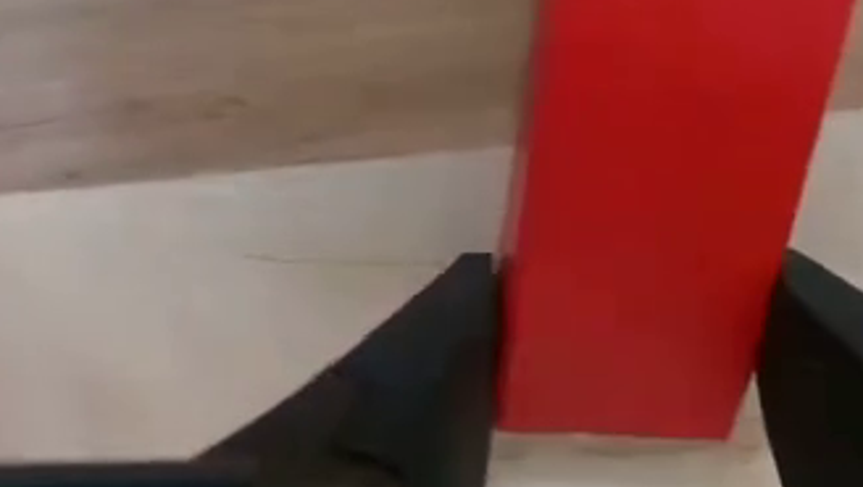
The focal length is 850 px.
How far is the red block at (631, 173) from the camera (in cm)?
9.2
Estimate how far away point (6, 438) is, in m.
0.116
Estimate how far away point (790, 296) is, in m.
0.090
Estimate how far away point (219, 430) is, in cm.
11.9
